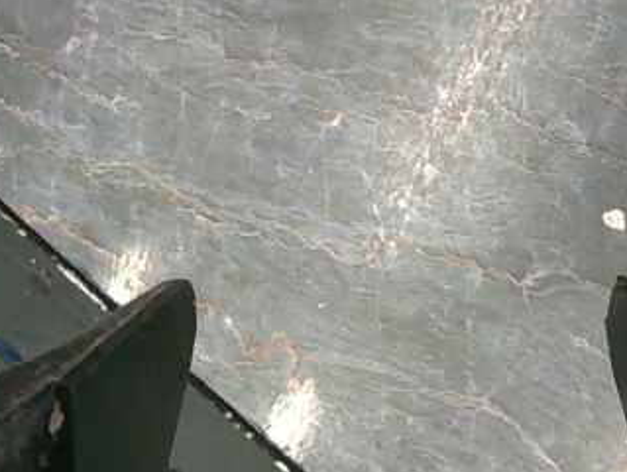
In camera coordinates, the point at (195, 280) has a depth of 31 centimeters.
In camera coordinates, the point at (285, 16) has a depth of 27 centimeters.
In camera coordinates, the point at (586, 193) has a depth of 22 centimeters.
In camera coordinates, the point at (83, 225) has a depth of 34 centimeters.
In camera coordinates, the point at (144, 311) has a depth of 13 centimeters.
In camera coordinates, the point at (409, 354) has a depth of 26 centimeters.
